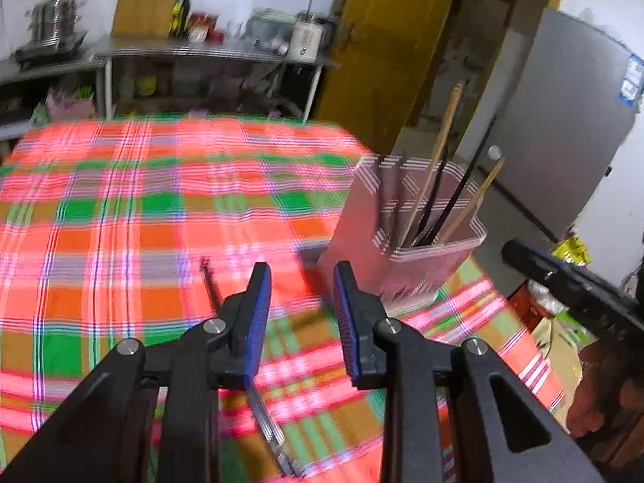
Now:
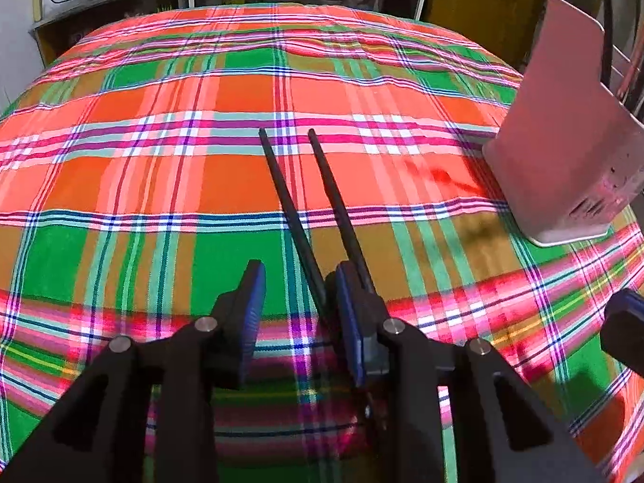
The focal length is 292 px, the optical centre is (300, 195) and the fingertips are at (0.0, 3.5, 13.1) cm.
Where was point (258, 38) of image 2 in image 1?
[163, 174]
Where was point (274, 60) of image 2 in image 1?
[174, 203]
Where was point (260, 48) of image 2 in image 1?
[164, 190]
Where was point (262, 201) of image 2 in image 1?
[174, 313]
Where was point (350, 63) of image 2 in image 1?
[227, 200]
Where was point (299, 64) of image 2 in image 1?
[191, 205]
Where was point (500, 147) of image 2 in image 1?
[327, 260]
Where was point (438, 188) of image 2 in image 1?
[278, 297]
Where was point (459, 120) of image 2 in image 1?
[304, 236]
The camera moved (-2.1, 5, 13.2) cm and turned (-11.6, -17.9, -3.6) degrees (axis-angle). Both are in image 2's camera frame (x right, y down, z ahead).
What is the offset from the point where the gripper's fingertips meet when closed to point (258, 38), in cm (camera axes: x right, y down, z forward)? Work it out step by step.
In image 1: (163, 174)
Lens distortion: too large to triangulate
Depth by eye ≈ 27.9 cm
Right of the camera ≈ -4.5 cm
Down from the camera ≈ -16.9 cm
From the fingertips = (right, down, depth) - fingertips = (-4.5, -16.9, 27.9) - (0.0, 3.5, 13.1) = (-4.5, -20.4, 14.8) cm
Would the fingertips close on that exact spot? no
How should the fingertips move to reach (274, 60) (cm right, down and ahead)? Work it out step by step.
In image 1: (174, 203)
Lens distortion: too large to triangulate
Depth by eye ≈ 23.8 cm
Right of the camera ≈ -2.3 cm
Down from the camera ≈ -11.9 cm
From the fingertips = (right, down, depth) - fingertips = (-2.3, -11.9, 23.8) - (0.0, 3.5, 13.1) = (-2.3, -15.4, 10.7) cm
Would the fingertips close on that exact spot? no
